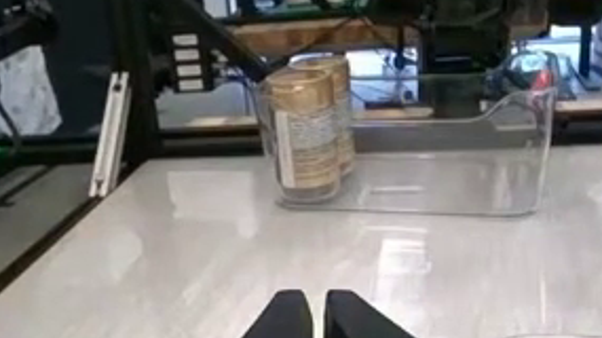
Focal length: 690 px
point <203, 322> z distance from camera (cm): 44.8
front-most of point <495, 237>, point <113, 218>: point <495, 237>
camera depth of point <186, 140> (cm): 83.5
